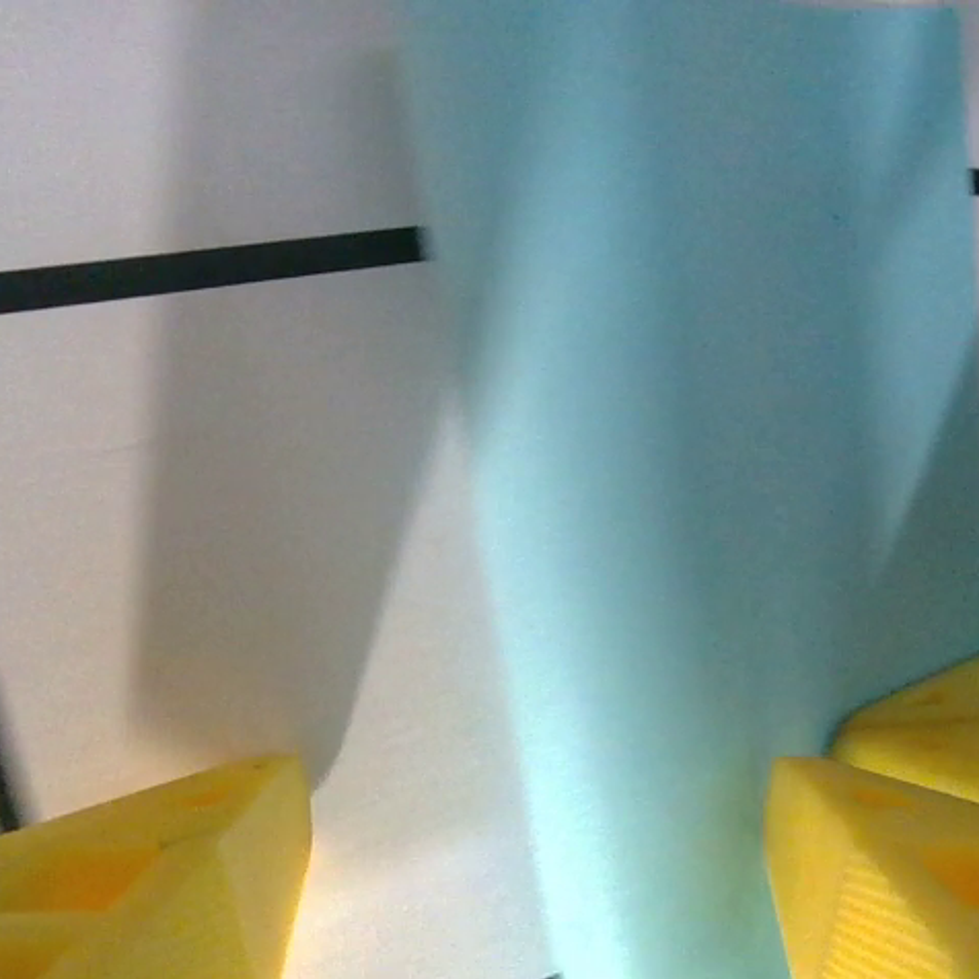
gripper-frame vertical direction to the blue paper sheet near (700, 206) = up
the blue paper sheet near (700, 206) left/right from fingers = right: 2.2 cm
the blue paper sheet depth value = 10.5 cm
